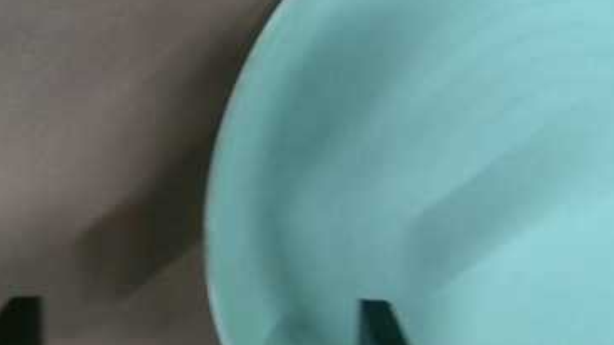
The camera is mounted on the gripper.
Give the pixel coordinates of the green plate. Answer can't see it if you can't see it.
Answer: (x=504, y=154)
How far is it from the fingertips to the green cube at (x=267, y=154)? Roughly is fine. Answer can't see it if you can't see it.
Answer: can't see it
